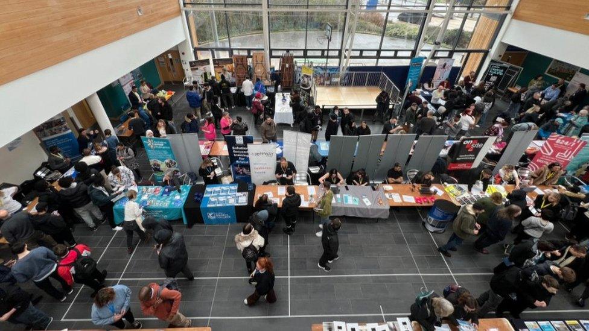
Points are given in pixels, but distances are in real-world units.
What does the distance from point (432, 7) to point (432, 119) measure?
7017 mm

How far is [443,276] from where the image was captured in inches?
224

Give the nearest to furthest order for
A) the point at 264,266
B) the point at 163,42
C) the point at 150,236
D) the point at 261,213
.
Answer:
1. the point at 264,266
2. the point at 261,213
3. the point at 150,236
4. the point at 163,42

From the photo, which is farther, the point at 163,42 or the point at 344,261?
the point at 163,42

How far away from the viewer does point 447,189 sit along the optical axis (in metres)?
6.79

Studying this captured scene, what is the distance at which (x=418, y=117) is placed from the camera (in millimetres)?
9703

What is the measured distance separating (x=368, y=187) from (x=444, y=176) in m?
2.24

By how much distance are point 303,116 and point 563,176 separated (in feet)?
28.0

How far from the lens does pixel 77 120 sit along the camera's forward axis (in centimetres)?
977

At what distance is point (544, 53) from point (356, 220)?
461 inches

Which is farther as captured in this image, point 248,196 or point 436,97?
point 436,97

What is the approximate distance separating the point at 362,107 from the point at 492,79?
7.88 metres

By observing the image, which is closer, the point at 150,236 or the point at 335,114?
the point at 150,236

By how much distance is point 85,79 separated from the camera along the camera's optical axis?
7.17m

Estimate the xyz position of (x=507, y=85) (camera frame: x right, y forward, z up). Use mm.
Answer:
(11213, 13391, 4231)

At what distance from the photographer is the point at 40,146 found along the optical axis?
26.6ft

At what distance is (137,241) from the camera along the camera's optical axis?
251 inches

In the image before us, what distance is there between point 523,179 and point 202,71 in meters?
13.8

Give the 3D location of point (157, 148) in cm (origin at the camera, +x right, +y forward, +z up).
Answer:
(-387, 715, 49)

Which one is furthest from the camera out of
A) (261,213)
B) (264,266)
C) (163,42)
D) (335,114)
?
(163,42)

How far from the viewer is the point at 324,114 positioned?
1246 centimetres

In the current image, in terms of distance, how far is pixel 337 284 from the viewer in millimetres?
5500

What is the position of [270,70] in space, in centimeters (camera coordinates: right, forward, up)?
(-132, 1369, 514)
